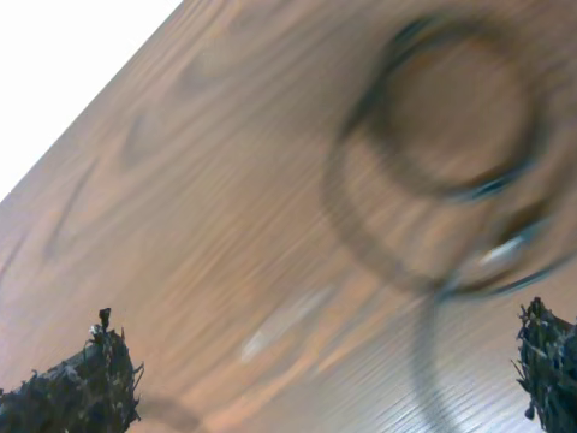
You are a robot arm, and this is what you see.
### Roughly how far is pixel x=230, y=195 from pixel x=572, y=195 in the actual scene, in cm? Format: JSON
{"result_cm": 24.2}

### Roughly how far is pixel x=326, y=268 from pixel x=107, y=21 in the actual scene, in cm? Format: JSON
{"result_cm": 30.2}

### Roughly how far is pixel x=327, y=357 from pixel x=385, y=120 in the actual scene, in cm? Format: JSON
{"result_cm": 17.3}

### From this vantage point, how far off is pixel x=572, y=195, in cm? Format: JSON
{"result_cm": 21.9}

